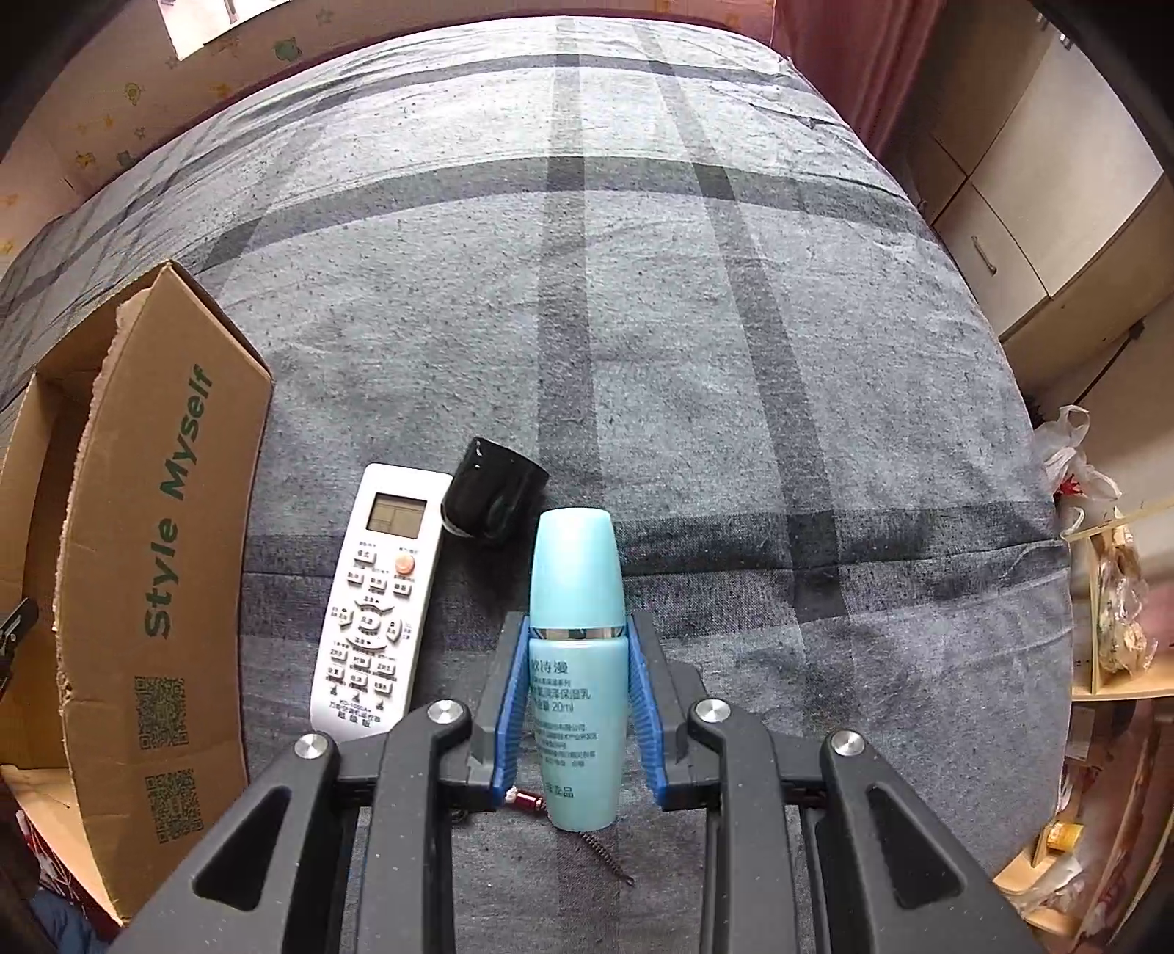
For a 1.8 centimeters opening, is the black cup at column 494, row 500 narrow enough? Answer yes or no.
no
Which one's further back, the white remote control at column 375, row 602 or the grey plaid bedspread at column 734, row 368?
the grey plaid bedspread
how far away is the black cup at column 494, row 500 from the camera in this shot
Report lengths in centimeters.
17.6 centimeters
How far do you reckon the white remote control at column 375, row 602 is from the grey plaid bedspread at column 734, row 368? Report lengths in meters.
0.212 meters
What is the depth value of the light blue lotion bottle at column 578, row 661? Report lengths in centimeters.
10.0 centimeters
